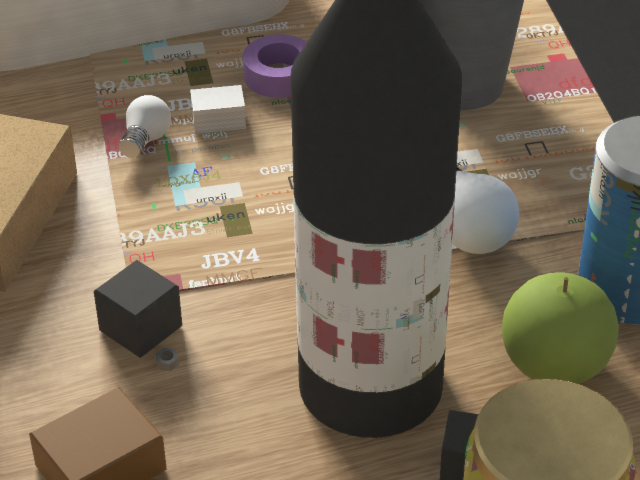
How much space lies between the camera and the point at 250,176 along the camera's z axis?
1118 millimetres

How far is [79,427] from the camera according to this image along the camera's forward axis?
91.0cm

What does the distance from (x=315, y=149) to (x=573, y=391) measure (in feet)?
0.614

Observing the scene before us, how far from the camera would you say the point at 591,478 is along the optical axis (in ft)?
2.615

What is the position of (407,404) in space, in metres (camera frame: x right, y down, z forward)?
(0.051, 0.096, 0.930)

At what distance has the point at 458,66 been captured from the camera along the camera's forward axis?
817mm

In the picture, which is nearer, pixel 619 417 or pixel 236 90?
pixel 619 417

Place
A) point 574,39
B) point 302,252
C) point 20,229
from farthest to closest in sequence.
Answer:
point 574,39 > point 20,229 > point 302,252

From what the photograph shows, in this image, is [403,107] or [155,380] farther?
[155,380]

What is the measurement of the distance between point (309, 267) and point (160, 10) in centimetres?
41.4

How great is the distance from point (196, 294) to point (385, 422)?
0.170 metres

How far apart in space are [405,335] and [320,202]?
10.3 cm

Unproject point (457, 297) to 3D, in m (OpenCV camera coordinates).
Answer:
(0.089, 0.037, 1.029)

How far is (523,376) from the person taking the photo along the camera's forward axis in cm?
97.8

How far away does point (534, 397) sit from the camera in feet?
2.747

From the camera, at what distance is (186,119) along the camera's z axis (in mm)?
1166

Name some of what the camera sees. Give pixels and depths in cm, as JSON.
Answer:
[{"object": "block", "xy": [218, 109], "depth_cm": 114.2}]

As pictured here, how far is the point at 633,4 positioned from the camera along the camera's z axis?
284.9 centimetres
